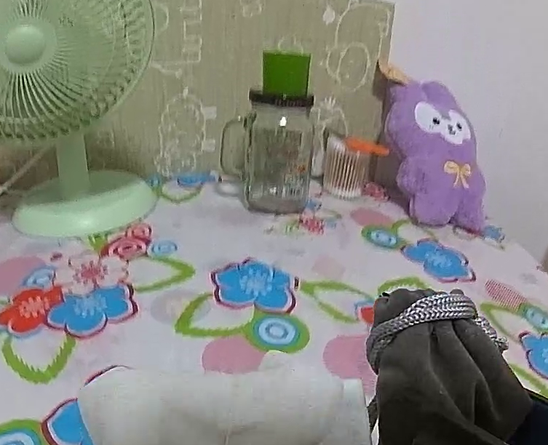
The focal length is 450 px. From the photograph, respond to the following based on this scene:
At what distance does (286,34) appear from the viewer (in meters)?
0.583

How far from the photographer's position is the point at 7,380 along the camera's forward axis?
247 mm

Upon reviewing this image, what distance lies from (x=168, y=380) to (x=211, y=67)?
0.546 metres

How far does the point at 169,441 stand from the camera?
9.0 centimetres

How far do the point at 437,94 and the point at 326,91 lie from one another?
0.162 m

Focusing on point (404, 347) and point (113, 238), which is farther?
point (113, 238)

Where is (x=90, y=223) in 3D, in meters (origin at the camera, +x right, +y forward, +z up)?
(-0.192, 0.450, 0.005)

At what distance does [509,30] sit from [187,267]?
64.8cm

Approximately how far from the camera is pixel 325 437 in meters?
0.106

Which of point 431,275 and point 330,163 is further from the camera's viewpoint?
point 330,163

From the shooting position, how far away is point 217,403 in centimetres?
9.9

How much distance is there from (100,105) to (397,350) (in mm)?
359

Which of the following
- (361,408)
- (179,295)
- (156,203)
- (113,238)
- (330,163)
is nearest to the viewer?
(361,408)

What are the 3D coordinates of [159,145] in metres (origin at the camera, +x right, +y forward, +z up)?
(-0.154, 0.612, 0.113)

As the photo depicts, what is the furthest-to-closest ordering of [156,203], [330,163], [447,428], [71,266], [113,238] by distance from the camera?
1. [330,163]
2. [156,203]
3. [113,238]
4. [71,266]
5. [447,428]

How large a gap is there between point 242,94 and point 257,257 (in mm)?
278

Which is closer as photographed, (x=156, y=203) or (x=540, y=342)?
(x=540, y=342)

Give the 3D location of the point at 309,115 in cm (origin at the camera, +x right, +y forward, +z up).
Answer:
(4.3, 49.9, 12.3)

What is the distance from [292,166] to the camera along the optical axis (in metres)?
0.505

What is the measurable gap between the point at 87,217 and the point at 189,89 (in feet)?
0.788

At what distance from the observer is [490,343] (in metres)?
0.129

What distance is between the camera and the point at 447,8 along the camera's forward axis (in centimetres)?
59.8

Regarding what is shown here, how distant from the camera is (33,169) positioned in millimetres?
575
